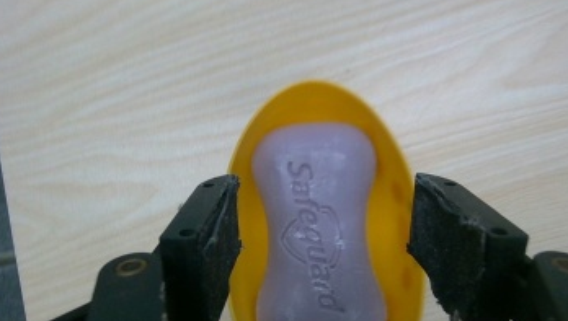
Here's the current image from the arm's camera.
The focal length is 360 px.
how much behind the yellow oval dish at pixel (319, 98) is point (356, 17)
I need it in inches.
Approximately 2.4 in.
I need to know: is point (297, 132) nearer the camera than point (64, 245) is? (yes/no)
Yes.
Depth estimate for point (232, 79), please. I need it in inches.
Approximately 8.2 in.
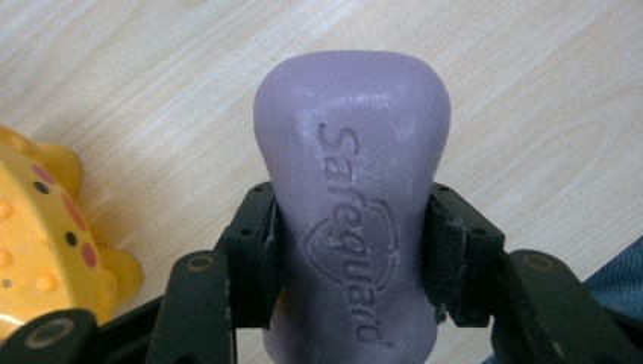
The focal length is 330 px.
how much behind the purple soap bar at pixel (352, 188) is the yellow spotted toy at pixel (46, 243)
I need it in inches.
Approximately 1.5 in.
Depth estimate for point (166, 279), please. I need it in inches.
Approximately 6.7 in.
